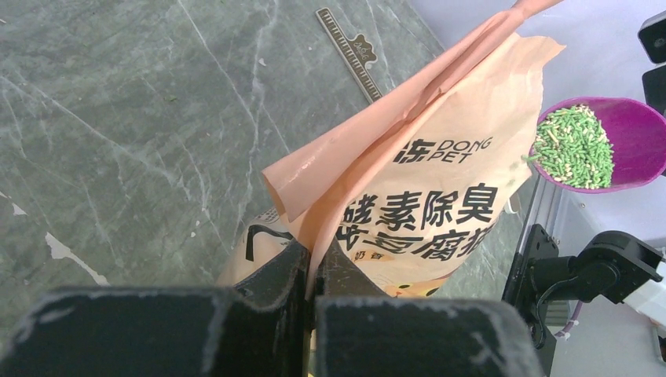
| camera-to-point at 225,173 distance | 0.32 meters |
| est. distance the point at 404,183 to the point at 451,167 | 0.02 meters |
| the point at 637,30 distance from viewpoint | 0.49 meters |
| the point at 315,195 depth (from camera) | 0.10 meters |
| measured depth of the point at 634,206 | 0.67 meters |
